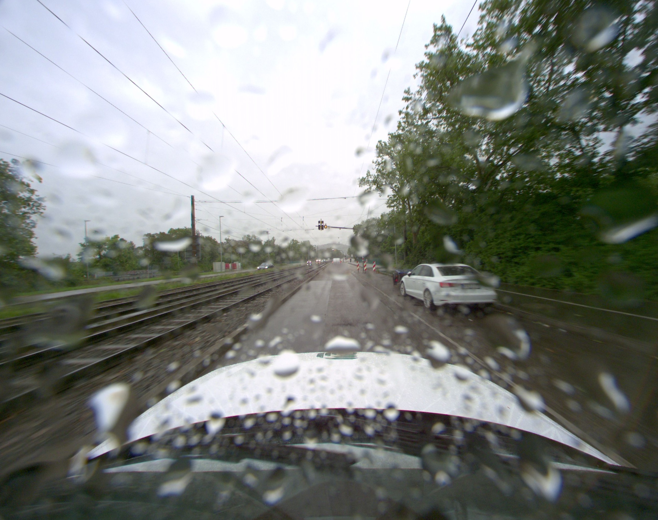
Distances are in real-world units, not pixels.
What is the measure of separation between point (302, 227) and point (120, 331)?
26384mm

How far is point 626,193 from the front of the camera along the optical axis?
9.33m

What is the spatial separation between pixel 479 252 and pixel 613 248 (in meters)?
6.21

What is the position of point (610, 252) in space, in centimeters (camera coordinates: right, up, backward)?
(931, 20, -827)

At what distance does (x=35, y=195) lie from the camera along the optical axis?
25331 millimetres

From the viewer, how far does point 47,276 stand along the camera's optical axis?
27.9m

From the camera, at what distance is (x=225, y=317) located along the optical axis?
265 inches

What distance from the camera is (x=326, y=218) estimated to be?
3114 cm

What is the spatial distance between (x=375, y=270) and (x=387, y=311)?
22.5 metres

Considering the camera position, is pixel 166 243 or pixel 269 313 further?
pixel 166 243

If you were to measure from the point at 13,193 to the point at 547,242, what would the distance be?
134ft

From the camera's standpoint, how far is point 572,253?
9225 mm

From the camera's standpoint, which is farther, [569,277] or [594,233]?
[594,233]

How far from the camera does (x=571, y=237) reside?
35.1 ft

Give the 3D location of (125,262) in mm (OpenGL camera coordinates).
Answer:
(-34501, -658, -40776)

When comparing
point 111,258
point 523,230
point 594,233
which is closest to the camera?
point 594,233

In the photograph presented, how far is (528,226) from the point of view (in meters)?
11.7

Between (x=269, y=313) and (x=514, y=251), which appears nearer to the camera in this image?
(x=269, y=313)

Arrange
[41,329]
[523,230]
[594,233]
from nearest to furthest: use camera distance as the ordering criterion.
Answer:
[41,329] → [594,233] → [523,230]

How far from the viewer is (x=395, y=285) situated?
13970mm

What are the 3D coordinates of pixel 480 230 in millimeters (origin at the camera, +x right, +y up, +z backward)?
(8709, 1653, -14602)

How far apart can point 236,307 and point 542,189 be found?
1743cm

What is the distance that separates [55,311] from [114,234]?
42585 mm
